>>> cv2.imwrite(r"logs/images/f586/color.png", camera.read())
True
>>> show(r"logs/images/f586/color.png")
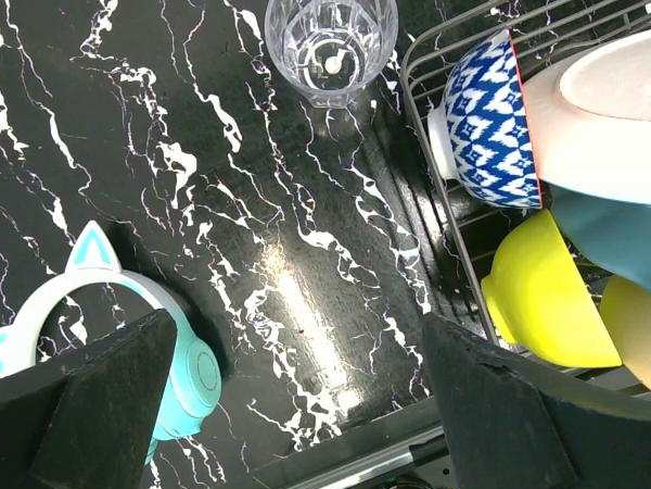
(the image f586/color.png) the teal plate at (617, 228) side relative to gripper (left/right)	right
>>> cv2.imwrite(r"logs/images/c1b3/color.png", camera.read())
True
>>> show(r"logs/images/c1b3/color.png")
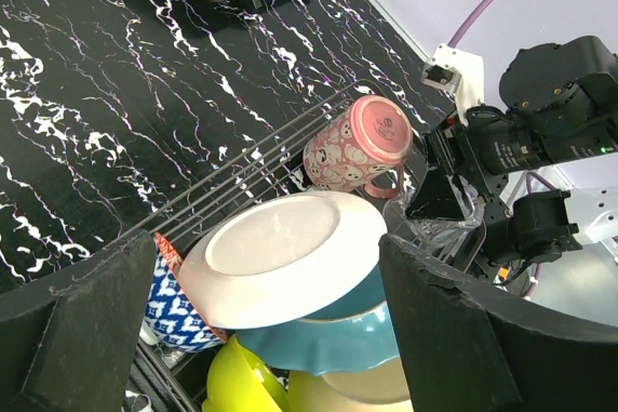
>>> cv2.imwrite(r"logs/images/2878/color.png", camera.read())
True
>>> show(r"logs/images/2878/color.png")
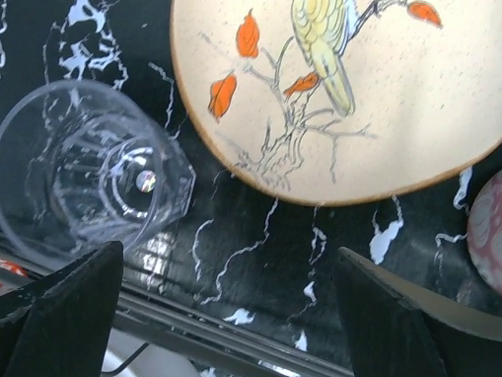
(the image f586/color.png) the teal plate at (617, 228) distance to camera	9in
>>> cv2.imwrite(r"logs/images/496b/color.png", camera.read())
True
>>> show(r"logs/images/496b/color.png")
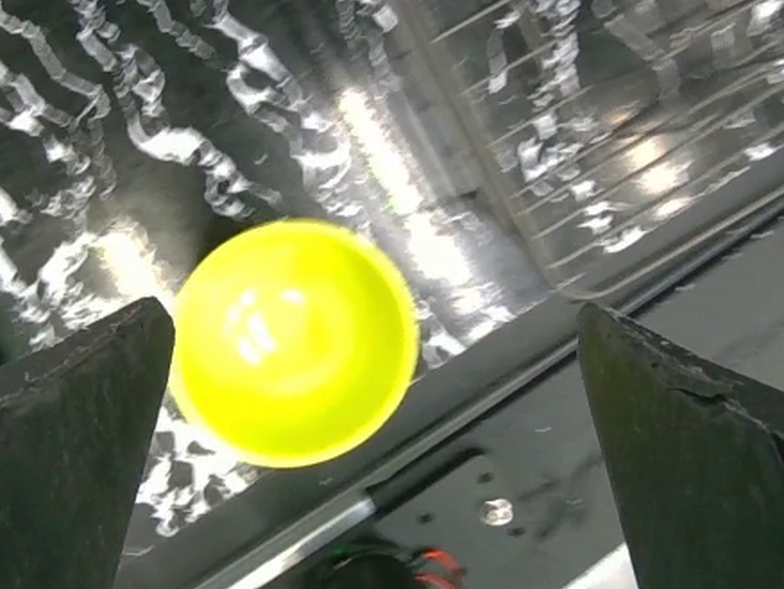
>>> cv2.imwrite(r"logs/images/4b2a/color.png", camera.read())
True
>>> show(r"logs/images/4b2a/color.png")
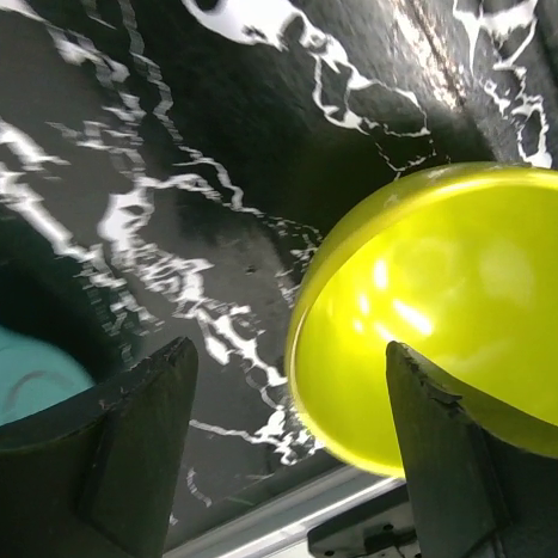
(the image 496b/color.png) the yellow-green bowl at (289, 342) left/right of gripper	left
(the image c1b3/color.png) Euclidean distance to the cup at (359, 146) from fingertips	13in
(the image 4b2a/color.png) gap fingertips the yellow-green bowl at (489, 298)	3in
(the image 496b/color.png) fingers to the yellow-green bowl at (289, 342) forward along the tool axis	4in
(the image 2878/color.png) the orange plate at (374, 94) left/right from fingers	right 3in
